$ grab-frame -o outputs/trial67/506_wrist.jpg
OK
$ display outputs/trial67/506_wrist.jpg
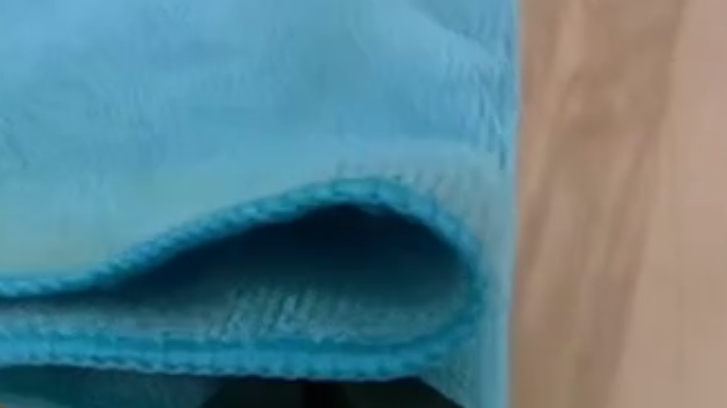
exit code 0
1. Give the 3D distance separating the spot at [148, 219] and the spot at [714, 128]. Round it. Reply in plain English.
roughly 12 centimetres
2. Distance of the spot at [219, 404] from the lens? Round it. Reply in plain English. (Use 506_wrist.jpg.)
I'd estimate 7 centimetres.
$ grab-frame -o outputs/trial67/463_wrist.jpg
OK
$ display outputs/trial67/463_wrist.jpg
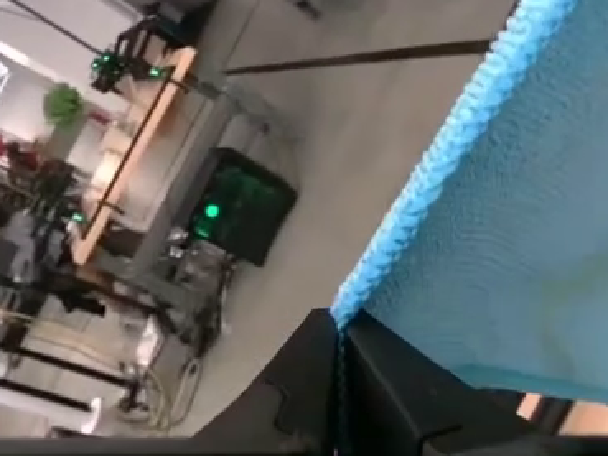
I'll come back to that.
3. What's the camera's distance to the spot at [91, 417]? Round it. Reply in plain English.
Estimated at 335 centimetres.
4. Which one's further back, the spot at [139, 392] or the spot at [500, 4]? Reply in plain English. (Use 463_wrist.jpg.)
The spot at [139, 392] is farther.
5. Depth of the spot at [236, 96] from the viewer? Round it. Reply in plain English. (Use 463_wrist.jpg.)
295 centimetres.
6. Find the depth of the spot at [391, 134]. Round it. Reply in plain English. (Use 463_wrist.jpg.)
249 centimetres.
